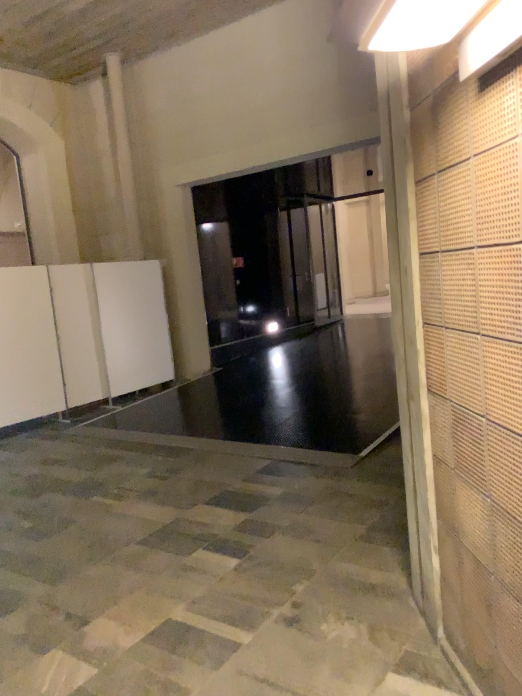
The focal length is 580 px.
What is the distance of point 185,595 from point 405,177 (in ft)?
7.27

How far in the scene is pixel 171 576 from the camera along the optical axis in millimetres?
3078

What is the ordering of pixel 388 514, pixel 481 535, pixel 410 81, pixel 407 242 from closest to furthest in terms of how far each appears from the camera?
pixel 481 535 → pixel 410 81 → pixel 407 242 → pixel 388 514

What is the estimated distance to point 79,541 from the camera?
143 inches

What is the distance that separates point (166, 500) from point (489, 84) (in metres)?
3.51

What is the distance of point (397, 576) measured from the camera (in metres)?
2.85

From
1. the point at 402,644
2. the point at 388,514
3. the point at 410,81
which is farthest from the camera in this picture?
the point at 388,514

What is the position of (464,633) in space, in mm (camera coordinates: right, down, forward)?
(720, 1020, 2043)

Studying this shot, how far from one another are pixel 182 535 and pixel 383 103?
8.81 ft

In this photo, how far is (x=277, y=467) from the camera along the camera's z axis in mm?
4668

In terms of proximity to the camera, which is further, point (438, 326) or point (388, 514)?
point (388, 514)

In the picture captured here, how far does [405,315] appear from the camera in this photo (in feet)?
7.41

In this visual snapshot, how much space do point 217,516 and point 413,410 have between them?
77.2 inches

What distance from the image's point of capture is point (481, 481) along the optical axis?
5.82ft

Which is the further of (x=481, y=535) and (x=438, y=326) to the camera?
(x=438, y=326)

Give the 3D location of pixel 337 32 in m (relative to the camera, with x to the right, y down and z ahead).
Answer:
(0.19, -0.80, 1.47)

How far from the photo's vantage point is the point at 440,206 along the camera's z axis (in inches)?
72.9

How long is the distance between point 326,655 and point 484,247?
1729 mm

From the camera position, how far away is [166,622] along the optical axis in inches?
105

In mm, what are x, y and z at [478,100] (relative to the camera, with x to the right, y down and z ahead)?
(575, -651, 1528)

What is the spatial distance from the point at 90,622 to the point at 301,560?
111 centimetres

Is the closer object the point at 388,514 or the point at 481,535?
the point at 481,535

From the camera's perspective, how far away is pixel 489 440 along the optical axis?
5.53 ft
